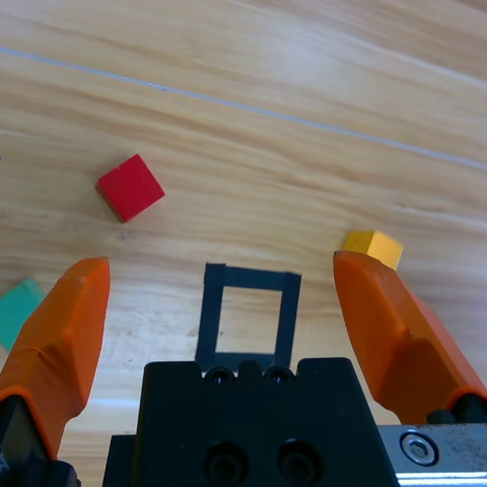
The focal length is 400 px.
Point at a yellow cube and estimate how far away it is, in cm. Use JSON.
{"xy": [372, 245], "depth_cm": 38.3}
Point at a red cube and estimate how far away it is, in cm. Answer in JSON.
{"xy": [130, 187], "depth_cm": 31.6}
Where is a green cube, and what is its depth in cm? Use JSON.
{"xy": [13, 311], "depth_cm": 29.2}
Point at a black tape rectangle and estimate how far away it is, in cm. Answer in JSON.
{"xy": [250, 276], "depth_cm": 38.9}
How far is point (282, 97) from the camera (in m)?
0.40
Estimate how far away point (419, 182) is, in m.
0.45
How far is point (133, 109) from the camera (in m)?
0.36
